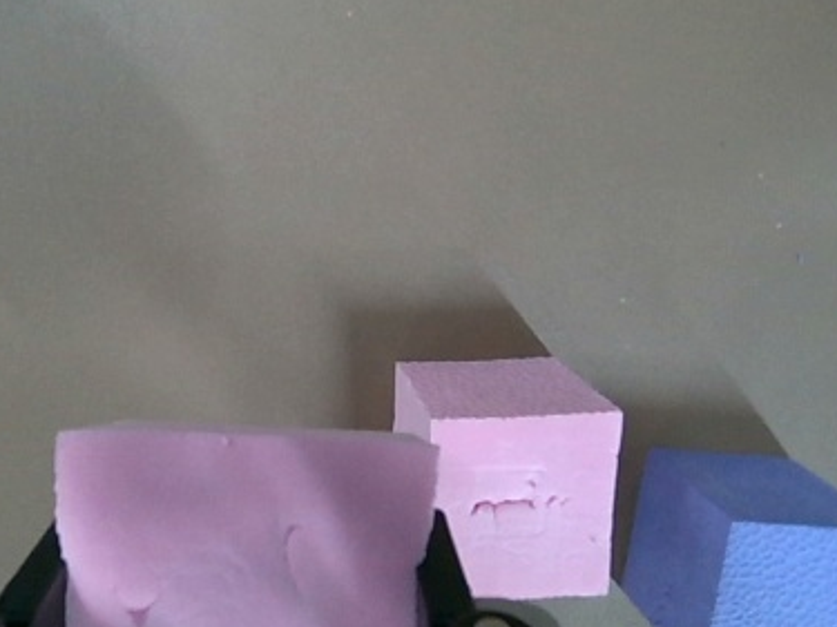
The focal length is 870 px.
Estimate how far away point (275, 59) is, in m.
0.298
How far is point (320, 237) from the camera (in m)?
0.310
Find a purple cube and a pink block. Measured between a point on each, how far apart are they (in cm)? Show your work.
Purple cube: pixel (755, 563), depth ≈ 27.7 cm
Pink block: pixel (527, 436), depth ≈ 26.5 cm
Offset across the image ≈ 8.9 cm
Depth offset = 27.7 - 26.5 = 1.2 cm
Straight-line distance = √(offset across the image² + depth offset²) = √(8.9² + 1.2²) = 9.0 cm
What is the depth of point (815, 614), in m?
0.281
